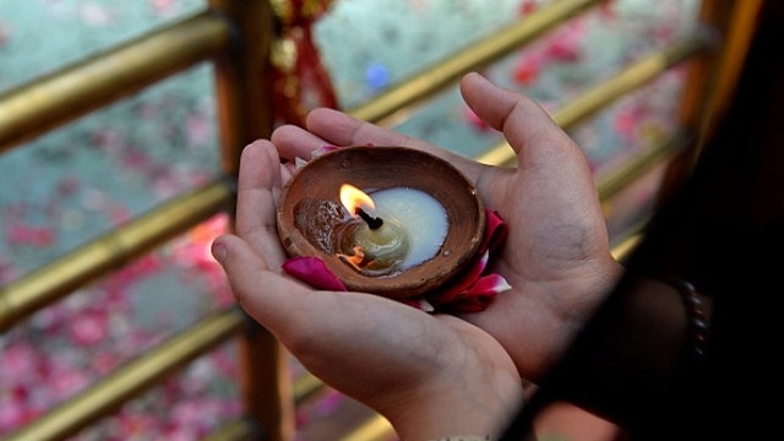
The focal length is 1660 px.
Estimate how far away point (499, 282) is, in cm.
72.6
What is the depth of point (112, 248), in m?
0.803
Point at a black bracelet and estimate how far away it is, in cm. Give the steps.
Pixel: (693, 316)
Edge pixels: (684, 281), (703, 354)
Apparent size = √((703 - 684)² + (354 - 281)²) = 75 px
Real size ≈ 2.8 cm
Distance from the camera = focal length · real size / apparent size = 1660 · 2.8 / 75 = 62.0 cm
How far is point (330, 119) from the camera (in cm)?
77.1
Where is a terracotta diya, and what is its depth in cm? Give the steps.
Pixel: (382, 219)
Edge pixels: (279, 205), (483, 232)
Apparent size = √((483 - 279)² + (232 - 205)²) = 206 px
Real size ≈ 9.2 cm
Distance from the camera = focal length · real size / apparent size = 1660 · 9.2 / 206 = 74.1 cm
